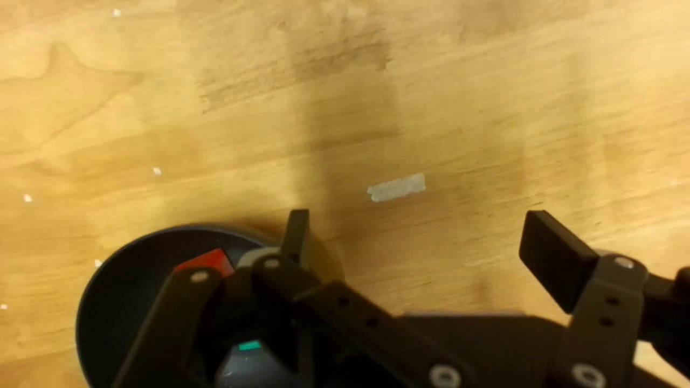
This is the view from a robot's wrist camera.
Range to pixel (256, 266) in millimetres? 112
As seen in the photo, which lies farther from the camera: pixel (248, 365) or pixel (667, 33)? pixel (248, 365)
which one is more distant pixel (379, 181) or pixel (436, 350) pixel (379, 181)
i need the depth for pixel (231, 89)
Give it in millimetres. 277
Depth to pixel (62, 168), please. Give it in millimetres. 297
